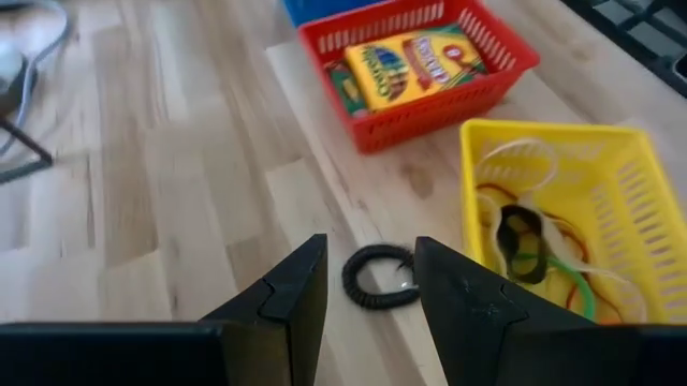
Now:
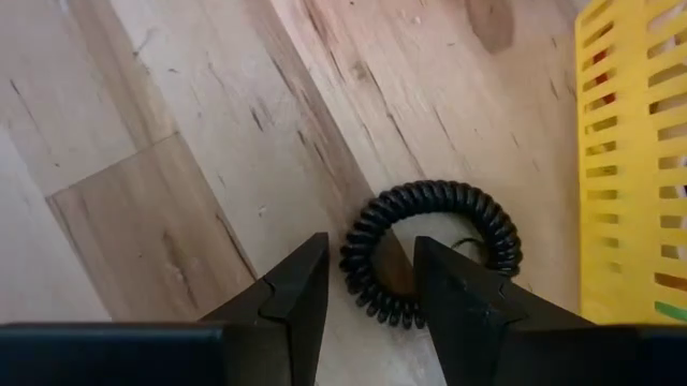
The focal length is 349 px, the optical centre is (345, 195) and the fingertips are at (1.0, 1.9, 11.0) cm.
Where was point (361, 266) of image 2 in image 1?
[349, 279]
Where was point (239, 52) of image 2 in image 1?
[311, 197]
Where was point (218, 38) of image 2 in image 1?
[302, 192]
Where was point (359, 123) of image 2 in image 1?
[359, 226]
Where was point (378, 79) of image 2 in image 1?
[369, 208]
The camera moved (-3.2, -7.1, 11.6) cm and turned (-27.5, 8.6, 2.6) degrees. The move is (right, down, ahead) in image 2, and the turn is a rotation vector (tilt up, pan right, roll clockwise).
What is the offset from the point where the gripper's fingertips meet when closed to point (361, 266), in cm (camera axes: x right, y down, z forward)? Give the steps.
In image 1: (349, 279)
Lens distortion: small
Without the rotation = (349, 279) rotated by (27.5, -8.6, -2.6) degrees = (295, 109)
Disparity in y = 109 - 266 = -157 px
Pixels from centre = 109 - 195 = -86 px
Depth = (focal length × move down - pixels from centre × move ahead) / disparity = (349 × (-7.1) - (-86) × 11.6) / (-157) = (-2477.9 - (-997.6)) / (-157) = -1480.3 / (-157) = 9.4 cm
Right of the camera = (x - centre x) × depth / focal length = (361 - 345) × 9.4 / 349 = 0.4 cm
Down from the camera = (y - centre y) × depth / focal length = (266 - 195) × 9.4 / 349 = 1.9 cm
From the fingertips = (right, down, depth) - fingertips = (0.4, 1.9, 9.4) - (1.0, 1.9, 11.0) = (-0.6, 0.0, -1.6) cm
Would the fingertips close on that exact spot? yes
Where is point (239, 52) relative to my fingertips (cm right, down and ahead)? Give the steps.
In image 1: (311, 197)
Lens distortion: small
Without the rotation = (311, 197) rotated by (27.5, -8.6, -2.6) degrees = (244, 16)
Disparity in y = 16 - 52 = -36 px
Pixels from centre = 16 - 195 = -179 px
Depth = (focal length × move down - pixels from centre × move ahead) / disparity = (349 × (-7.1) - (-179) × 11.6) / (-36) = (-2477.9 - (-2076.4)) / (-36) = -401.5 / (-36) = 11.2 cm
Right of the camera = (x - centre x) × depth / focal length = (239 - 345) × 11.2 / 349 = -3.4 cm
Down from the camera = (y - centre y) × depth / focal length = (52 - 195) × 11.2 / 349 = -4.6 cm
From the fingertips = (right, down, depth) - fingertips = (-3.4, -4.6, 11.2) - (1.0, 1.9, 11.0) = (-4.4, -6.5, 0.2) cm
Would the fingertips close on that exact spot? no
